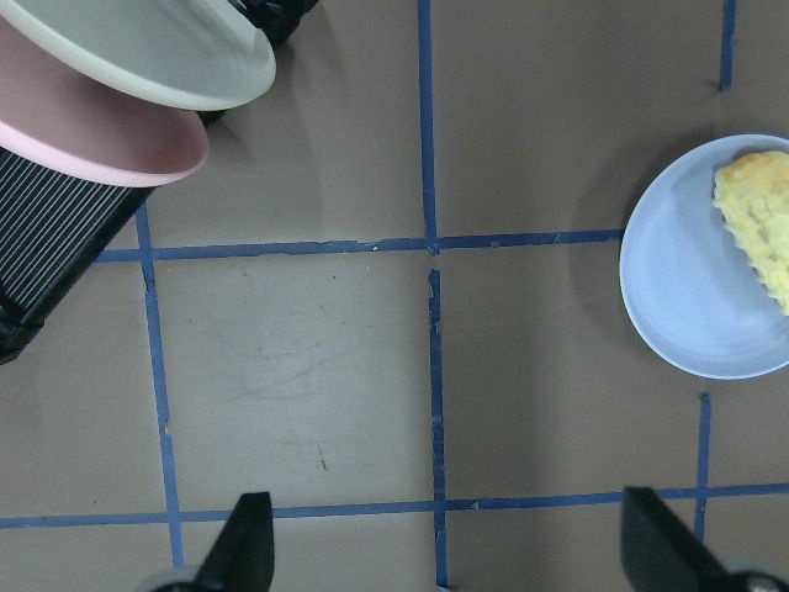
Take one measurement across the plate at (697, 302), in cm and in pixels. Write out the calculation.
Actual size: about 19.0 cm
Edges: (704, 144), (704, 375)
Size in the image = 375 - 144 = 231 px
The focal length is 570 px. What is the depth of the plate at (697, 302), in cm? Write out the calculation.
Depth = focal length * actual size / size in the image = 570 * 19.0 / 231 = 46.9 cm
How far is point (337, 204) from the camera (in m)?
0.48
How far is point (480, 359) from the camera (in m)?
0.50
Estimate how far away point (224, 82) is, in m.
0.36
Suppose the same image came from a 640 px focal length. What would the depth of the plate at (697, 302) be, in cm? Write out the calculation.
Depth = focal length * actual size / size in the image = 640 * 19.0 / 231 = 52.6 cm
